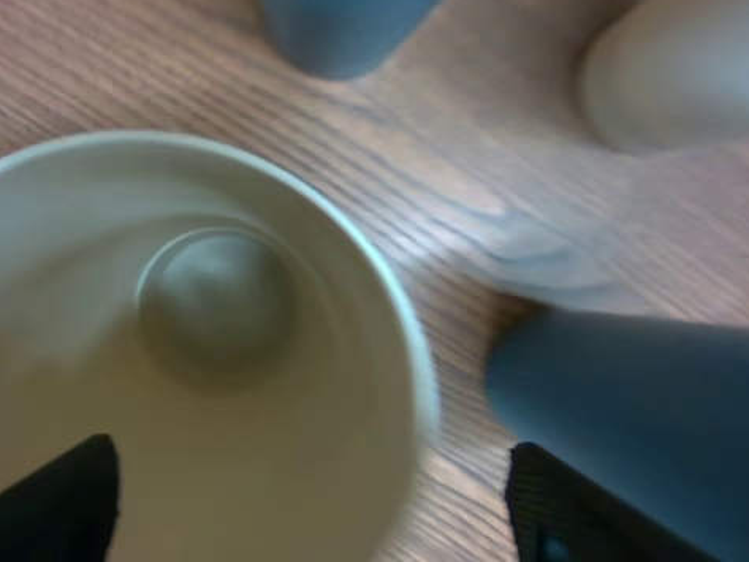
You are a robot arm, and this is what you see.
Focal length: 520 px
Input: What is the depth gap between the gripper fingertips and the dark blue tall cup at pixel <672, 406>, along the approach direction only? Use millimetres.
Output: Roughly 34 millimetres ahead of the tips.
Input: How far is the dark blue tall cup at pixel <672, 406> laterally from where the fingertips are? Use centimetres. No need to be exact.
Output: Best guess: 9 centimetres to the right.
